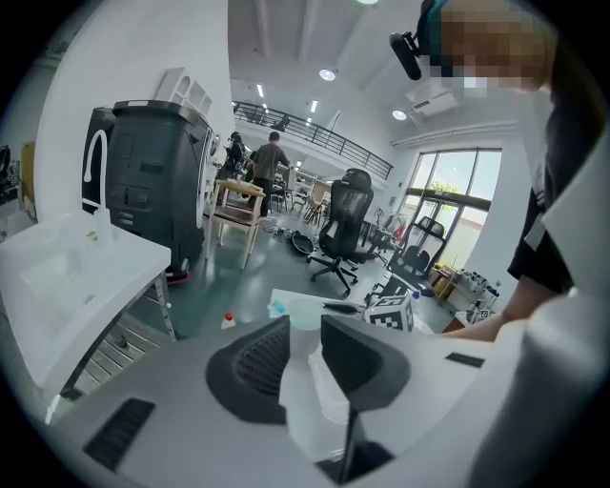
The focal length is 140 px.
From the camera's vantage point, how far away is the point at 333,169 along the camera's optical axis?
550.3 centimetres

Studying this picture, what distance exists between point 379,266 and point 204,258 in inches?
112.07

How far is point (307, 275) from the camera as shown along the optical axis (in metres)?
1.459

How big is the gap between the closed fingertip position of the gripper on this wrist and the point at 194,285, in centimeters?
104.6

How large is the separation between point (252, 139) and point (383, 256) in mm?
6005

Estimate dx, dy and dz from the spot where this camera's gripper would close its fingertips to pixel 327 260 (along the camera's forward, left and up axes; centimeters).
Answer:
(172.8, -27.3, -16.0)

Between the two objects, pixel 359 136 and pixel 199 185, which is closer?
pixel 199 185

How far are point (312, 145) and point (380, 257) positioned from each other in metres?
4.598

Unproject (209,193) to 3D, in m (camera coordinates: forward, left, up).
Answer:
(2.571, 2.008, 1.051)

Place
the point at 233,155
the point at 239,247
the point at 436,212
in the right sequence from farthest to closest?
the point at 436,212
the point at 233,155
the point at 239,247

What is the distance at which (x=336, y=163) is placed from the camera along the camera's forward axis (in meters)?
5.103

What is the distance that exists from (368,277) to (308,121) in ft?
19.426

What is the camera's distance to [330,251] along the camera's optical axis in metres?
1.299

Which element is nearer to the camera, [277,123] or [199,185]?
[199,185]

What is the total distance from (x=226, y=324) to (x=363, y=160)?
6589 millimetres

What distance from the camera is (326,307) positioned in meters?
0.309

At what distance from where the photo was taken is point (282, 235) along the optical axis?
7.424ft

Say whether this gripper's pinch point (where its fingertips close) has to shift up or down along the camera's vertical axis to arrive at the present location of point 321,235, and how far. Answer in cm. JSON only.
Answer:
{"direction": "up", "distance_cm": 13.8}

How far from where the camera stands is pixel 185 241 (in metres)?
0.779

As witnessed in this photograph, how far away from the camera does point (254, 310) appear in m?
0.846

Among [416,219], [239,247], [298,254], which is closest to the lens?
[239,247]

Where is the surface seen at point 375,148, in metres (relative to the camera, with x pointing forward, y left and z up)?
(4.980, -2.886, 4.013)

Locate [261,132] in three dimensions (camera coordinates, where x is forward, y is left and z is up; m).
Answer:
(4.354, 1.612, 4.085)

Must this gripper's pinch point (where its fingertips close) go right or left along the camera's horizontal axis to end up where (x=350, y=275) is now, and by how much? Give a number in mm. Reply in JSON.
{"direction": "right", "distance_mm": 523}

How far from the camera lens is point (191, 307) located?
2.156 ft

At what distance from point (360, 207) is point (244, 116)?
244.64 inches
